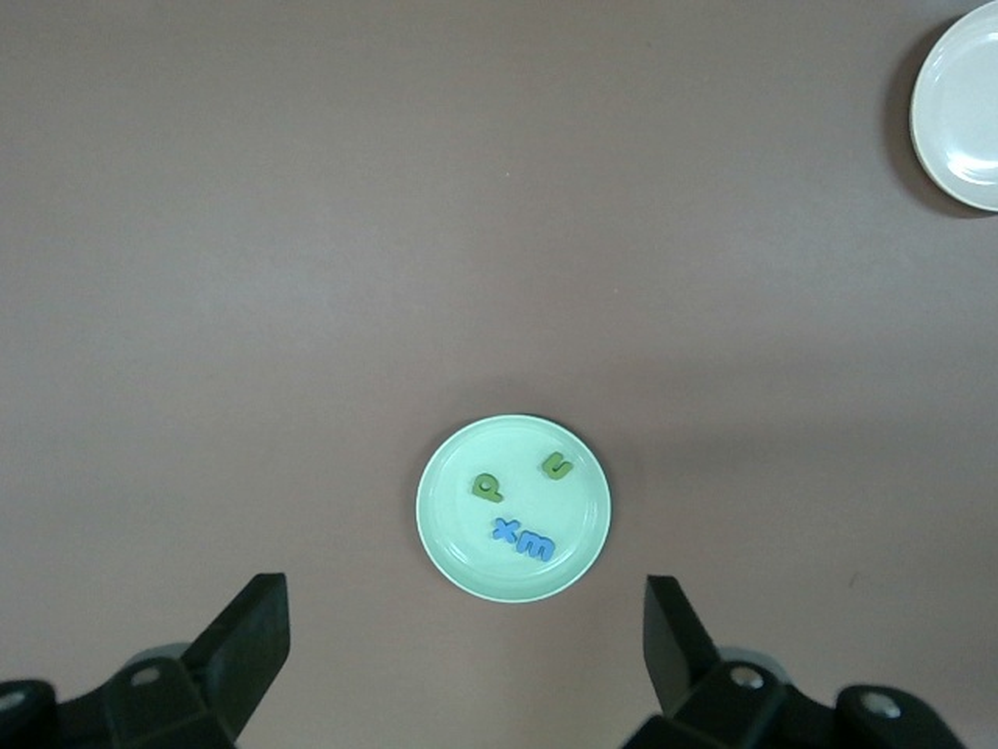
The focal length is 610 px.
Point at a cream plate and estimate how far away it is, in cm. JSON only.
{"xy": [959, 110], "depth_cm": 59.1}
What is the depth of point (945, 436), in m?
0.637
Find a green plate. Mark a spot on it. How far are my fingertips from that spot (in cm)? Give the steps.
Where the fingertips would meet: at (466, 609), depth ≈ 16.4 cm
Green plate: at (452, 554), depth ≈ 64.3 cm
Forward = object depth - fingertip depth = 64.3 - 16.4 = 47.9 cm
Right of the fingertips ≈ -4.4 cm
Down from the fingertips ≈ 12.2 cm
Total distance = √(forward² + right² + down²) = √(47.9² + (-4.4)² + 12.2²) = 49.6 cm
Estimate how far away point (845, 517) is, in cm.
64.7
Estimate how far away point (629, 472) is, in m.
0.641
